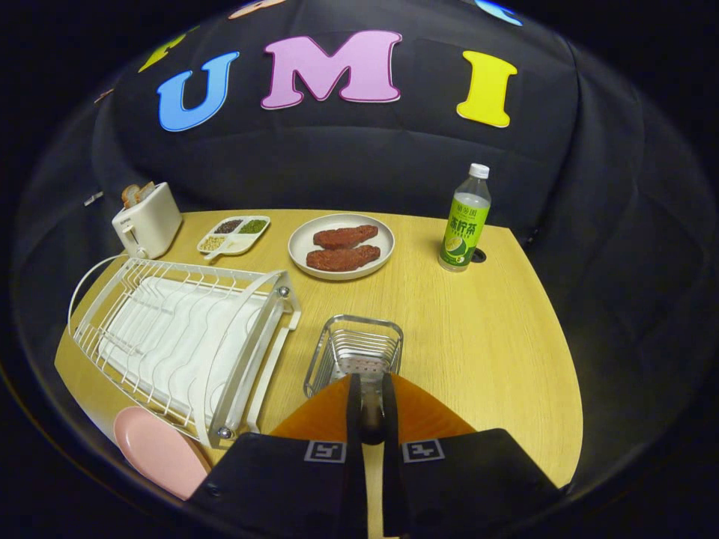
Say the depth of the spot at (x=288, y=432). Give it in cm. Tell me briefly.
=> The spot at (x=288, y=432) has a depth from the camera of 8 centimetres.
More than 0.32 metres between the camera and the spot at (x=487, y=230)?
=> yep
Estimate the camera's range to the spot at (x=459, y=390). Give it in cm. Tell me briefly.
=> From where the picture was taken, the spot at (x=459, y=390) is about 24 centimetres away.
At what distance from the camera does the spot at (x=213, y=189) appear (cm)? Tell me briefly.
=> The distance from the camera to the spot at (x=213, y=189) is 65 centimetres.
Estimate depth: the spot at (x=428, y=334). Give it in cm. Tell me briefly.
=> Relative to the camera, the spot at (x=428, y=334) sits at a depth of 32 centimetres.
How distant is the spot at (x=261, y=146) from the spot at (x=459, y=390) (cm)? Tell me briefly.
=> The spot at (x=261, y=146) lies at a distance from the spot at (x=459, y=390) of about 74 centimetres.
